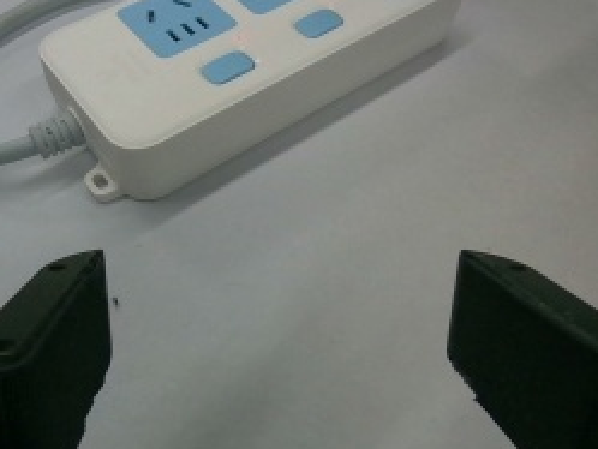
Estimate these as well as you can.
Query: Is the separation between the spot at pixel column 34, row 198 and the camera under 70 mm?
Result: No.
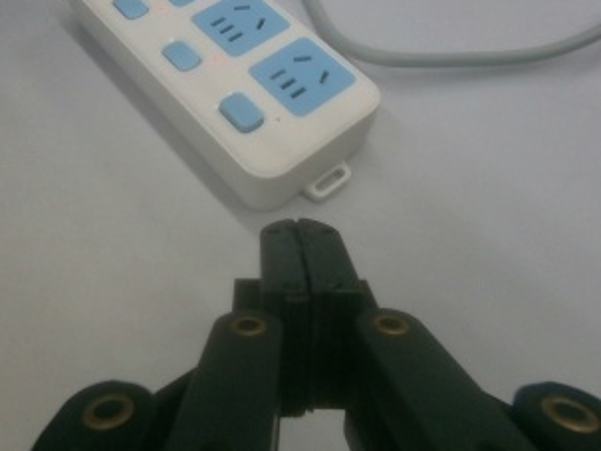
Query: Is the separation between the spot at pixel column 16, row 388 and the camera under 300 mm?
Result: Yes.
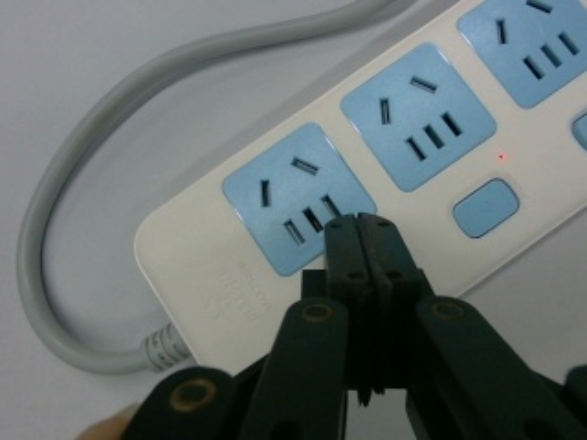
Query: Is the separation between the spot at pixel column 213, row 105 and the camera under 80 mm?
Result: No.
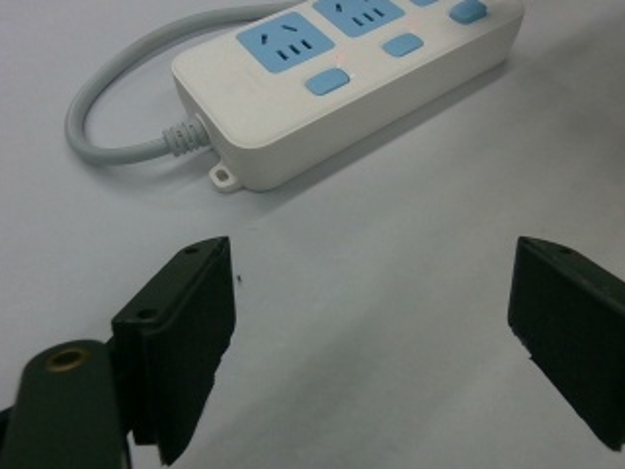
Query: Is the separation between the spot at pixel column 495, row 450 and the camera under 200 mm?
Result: Yes.
